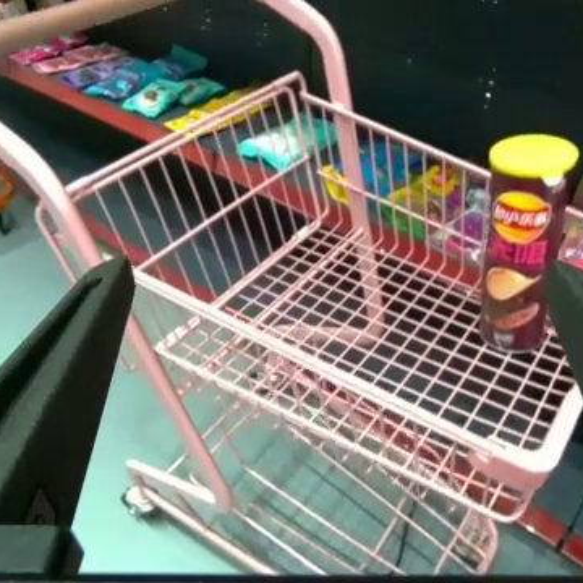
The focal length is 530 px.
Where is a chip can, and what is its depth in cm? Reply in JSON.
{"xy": [522, 243], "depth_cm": 45.5}
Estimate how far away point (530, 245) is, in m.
0.453
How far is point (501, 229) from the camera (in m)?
0.457
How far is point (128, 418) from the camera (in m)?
1.171
